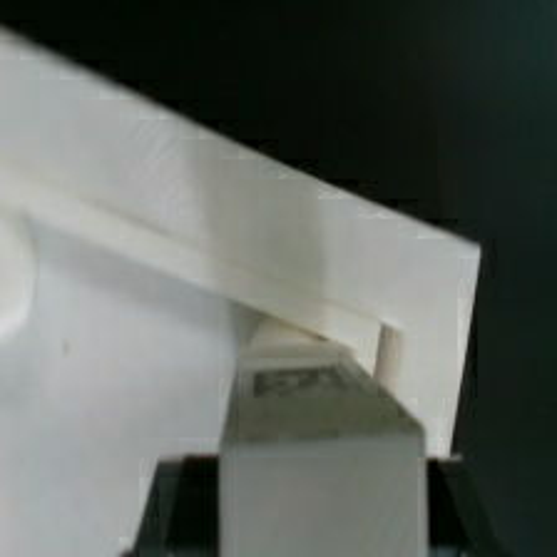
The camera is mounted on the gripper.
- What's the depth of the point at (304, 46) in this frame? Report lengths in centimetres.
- The camera is 14.3 cm from the point at (304, 46).
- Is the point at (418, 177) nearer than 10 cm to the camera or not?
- No.
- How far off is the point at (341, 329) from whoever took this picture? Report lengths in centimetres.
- It's about 12.4 cm away.
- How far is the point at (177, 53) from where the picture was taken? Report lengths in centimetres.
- 14.2 cm or so.
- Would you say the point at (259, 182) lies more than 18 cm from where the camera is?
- No.
